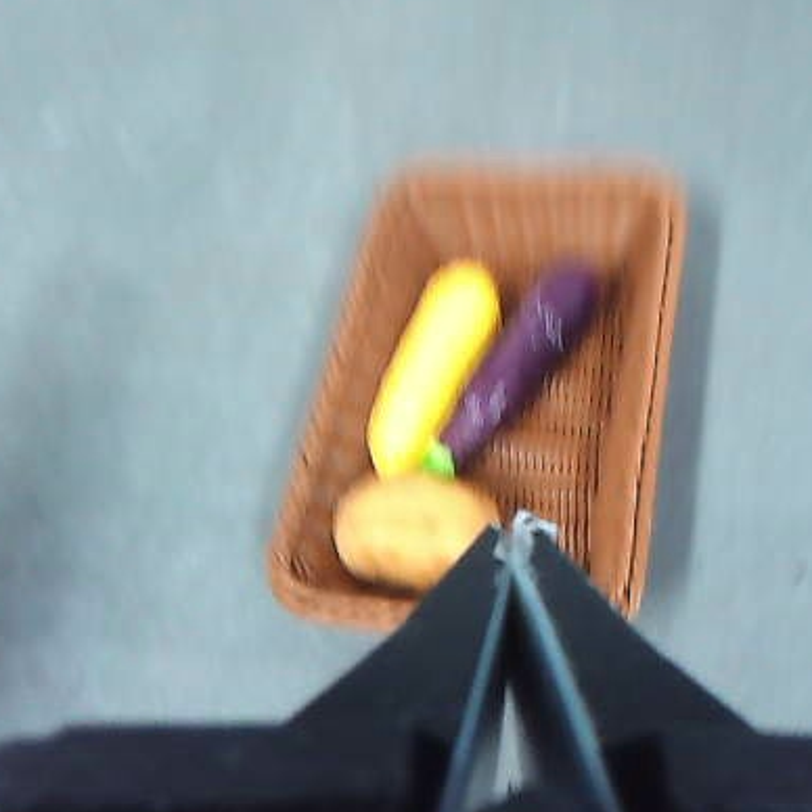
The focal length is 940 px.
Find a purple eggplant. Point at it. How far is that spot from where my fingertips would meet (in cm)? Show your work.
Where the fingertips would meet: at (530, 591), depth ≈ 12.3 cm
Purple eggplant: at (524, 358), depth ≈ 53.4 cm
Forward = object depth − fingertip depth = 53.4 − 12.3 = 41.1 cm
Right of the fingertips ≈ 0.0 cm
Down from the fingertips ≈ -3.3 cm
Distance = √(forward² + right² + down²) = √(41.1² + 0.0² + (-3.3)²) = 41.2 cm
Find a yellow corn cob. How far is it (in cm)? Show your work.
Position in the image: (432, 363)
Edges: (393, 351), (464, 387)
Size in the image = √((464 − 393)² + (387 − 351)²) = 80 px
Actual size ≈ 4.8 cm
Distance from the camera = focal length × actual size / size in the image = 940 × 4.8 / 80 = 56.4 cm
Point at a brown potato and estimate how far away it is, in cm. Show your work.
Position in the image: (407, 528)
Edges: (353, 575), (449, 479)
Size in the image = √((449 − 353)² + (575 − 479)²) = 136 px
Actual size ≈ 7.1 cm
Distance from the camera = focal length × actual size / size in the image = 940 × 7.1 / 136 = 49.1 cm
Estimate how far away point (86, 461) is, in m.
0.604
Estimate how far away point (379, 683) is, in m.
0.085
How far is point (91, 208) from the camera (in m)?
0.719
